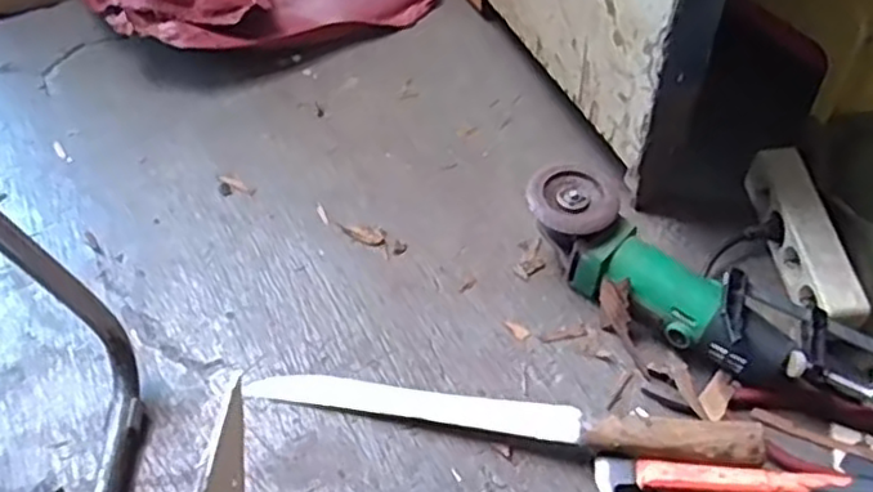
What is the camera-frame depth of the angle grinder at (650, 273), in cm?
73.8
